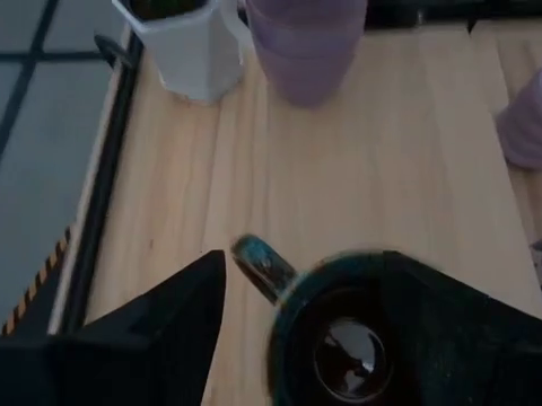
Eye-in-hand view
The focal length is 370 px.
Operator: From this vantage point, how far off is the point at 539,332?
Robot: It's 6.0cm away.
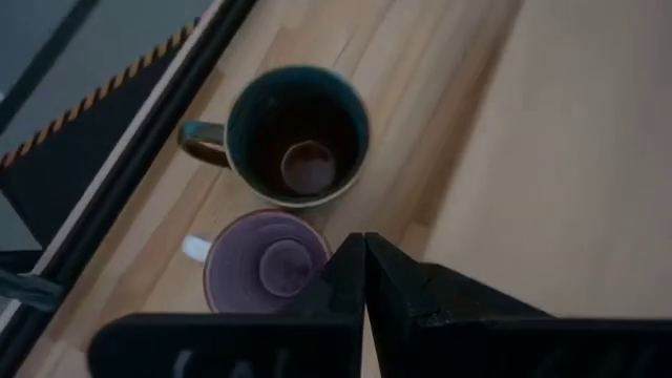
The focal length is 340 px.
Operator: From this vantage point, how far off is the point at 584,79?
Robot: It's 19.8cm away.
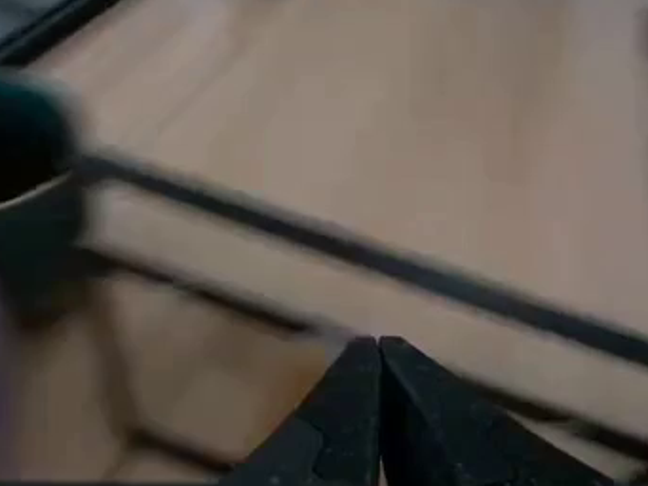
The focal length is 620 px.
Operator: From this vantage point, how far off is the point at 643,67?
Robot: It's 33.0cm away.
